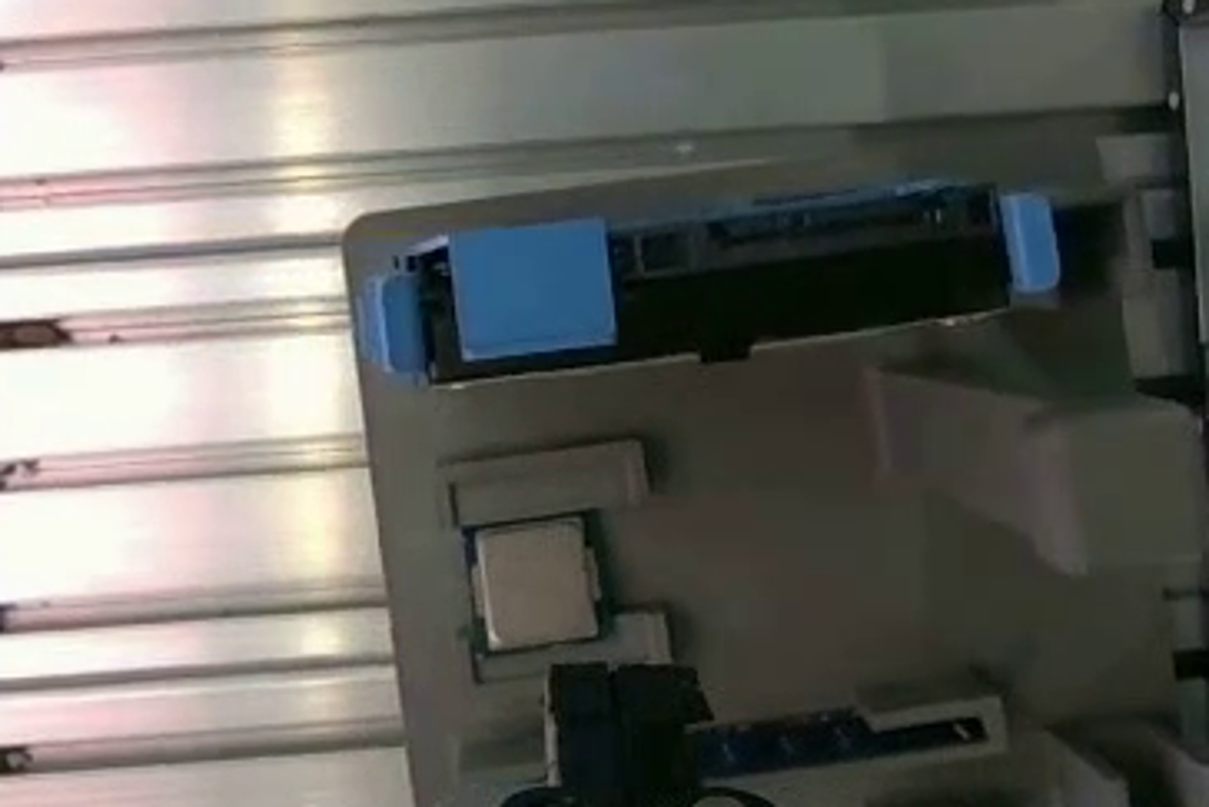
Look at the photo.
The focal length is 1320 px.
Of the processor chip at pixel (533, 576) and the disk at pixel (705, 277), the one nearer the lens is the disk.
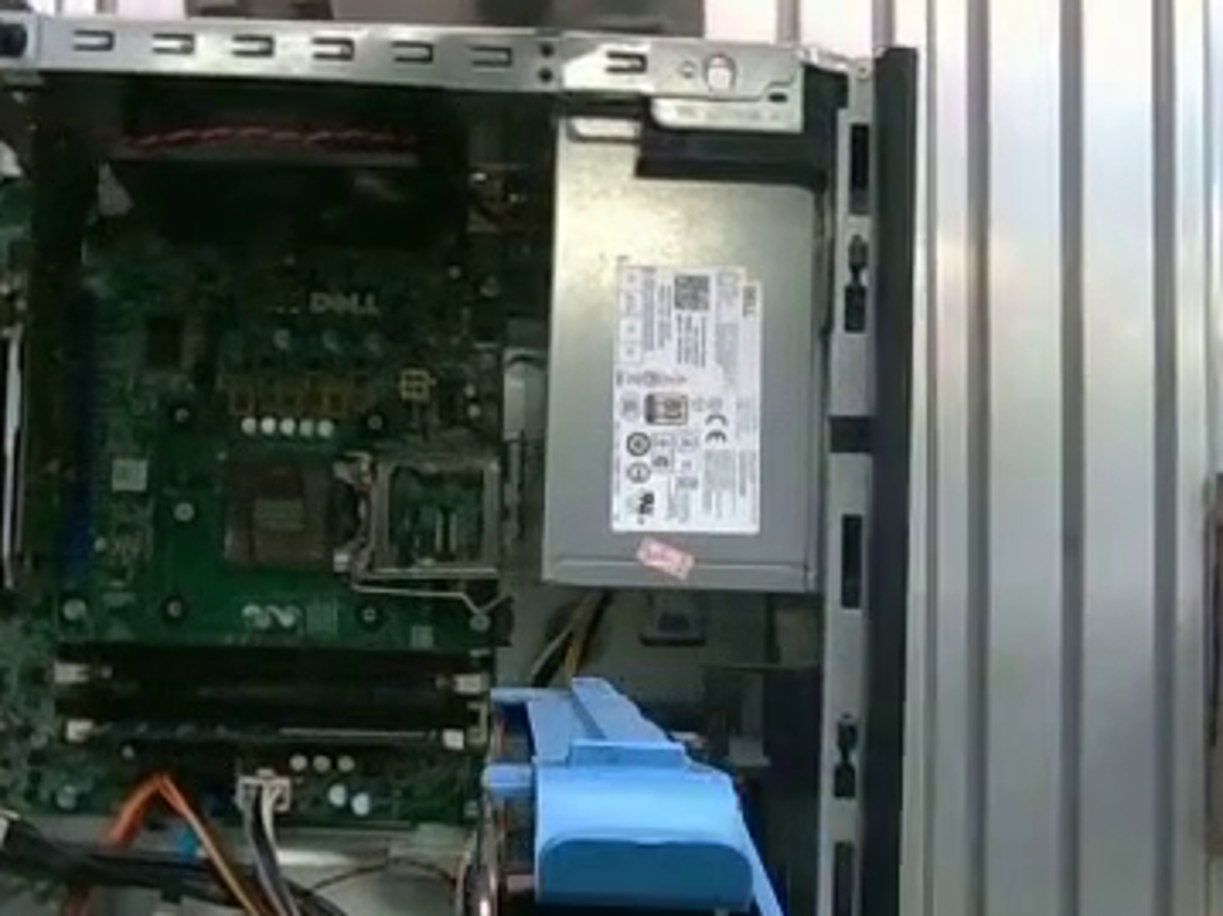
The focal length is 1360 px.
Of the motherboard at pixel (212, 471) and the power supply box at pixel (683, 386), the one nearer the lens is the power supply box.
